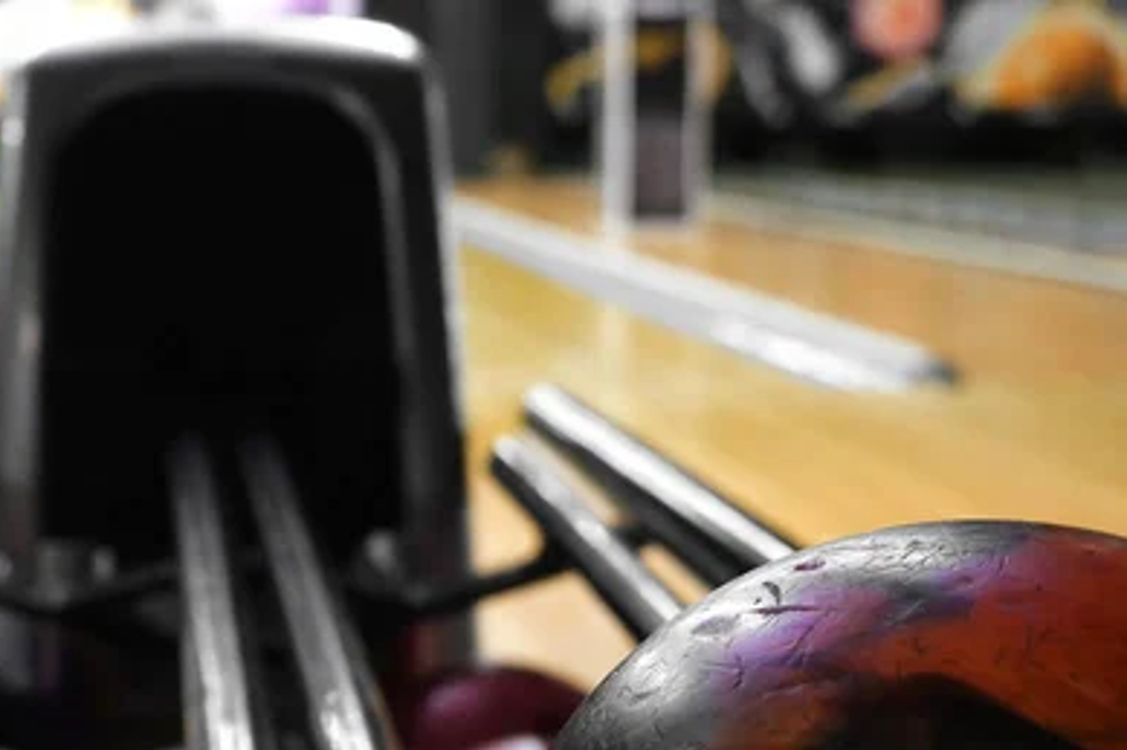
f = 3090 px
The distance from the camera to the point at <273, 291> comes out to 3.85 meters.
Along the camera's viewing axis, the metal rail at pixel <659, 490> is 3.04 meters out.
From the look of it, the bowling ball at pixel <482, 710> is 3.47 meters from the camera.
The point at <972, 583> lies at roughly 2.00 meters from the camera.
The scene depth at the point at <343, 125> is 3.82 meters.
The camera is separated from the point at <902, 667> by 1.97 meters.
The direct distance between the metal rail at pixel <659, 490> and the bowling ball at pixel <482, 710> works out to 0.52 meters.
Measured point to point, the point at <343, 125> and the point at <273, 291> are 0.22 meters apart.
